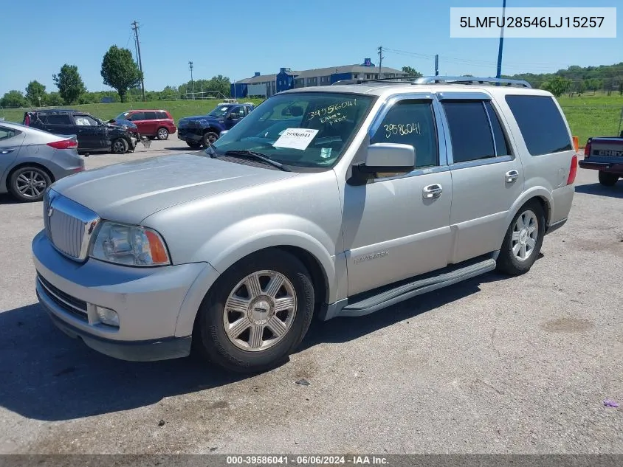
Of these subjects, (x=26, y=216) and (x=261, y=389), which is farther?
(x=26, y=216)

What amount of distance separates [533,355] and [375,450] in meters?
1.71

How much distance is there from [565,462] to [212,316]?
6.82 feet

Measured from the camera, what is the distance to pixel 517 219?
17.9 feet

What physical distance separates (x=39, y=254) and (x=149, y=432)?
149 cm

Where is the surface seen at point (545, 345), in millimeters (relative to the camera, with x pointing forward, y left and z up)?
(4185, -1780, -852)

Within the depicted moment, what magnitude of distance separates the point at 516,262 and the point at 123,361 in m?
3.91

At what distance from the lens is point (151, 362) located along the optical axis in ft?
12.5

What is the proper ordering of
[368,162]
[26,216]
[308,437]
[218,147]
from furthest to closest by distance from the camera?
[26,216] → [218,147] → [368,162] → [308,437]

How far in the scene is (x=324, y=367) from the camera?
3.81 m

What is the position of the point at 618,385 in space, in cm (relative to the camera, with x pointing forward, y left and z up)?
(361, -201, -100)

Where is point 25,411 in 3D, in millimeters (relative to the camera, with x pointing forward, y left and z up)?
(3222, 1674, -1041)

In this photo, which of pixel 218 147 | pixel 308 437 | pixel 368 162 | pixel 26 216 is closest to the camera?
pixel 308 437

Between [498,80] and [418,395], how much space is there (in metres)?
3.62

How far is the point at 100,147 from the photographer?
755 inches

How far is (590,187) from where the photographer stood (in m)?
11.8

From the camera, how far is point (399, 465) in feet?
9.18

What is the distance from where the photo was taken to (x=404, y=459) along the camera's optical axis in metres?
2.85

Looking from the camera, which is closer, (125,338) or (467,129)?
(125,338)

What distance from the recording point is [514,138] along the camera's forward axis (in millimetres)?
5255

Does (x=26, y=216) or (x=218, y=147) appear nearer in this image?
(x=218, y=147)

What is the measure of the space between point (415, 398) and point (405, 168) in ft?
5.06

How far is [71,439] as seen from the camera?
2956 millimetres
